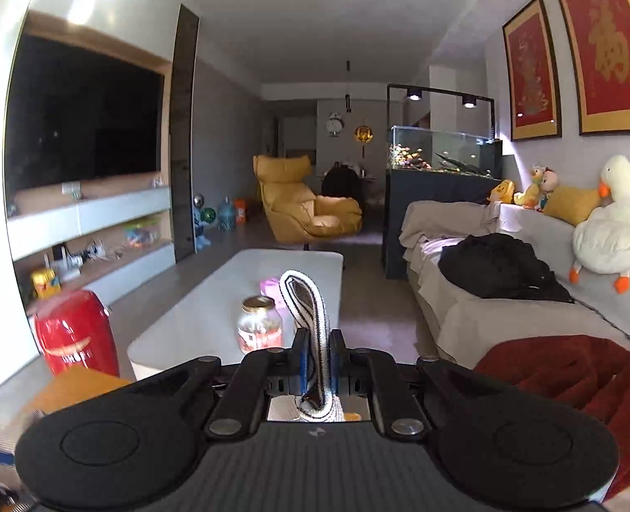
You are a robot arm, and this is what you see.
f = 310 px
Find the distance between the point at [243, 193] and the camera. (in m) No need to be exact.
4.5
The point at [243, 193] to the point at [441, 241], how far, in m? No need to be exact.
3.4
What's the camera depth reading for the point at [497, 234], in m? No need to be exact.
1.3
Tell me if the point at [357, 342] is farther away than the point at [199, 34]. Yes or no?
no
What is the Euclidean distance between the point at [202, 206] and the point at [357, 342], in m? No need to be exact.
2.3
What's the depth to the point at [492, 308], in m? No need to be exact.
0.9
Depth of the point at [441, 241] from the viewer, in m? No need to be exact.
1.7
Please verify whether the lens is less than 7 m from the point at [202, 206]. Yes or no?
yes
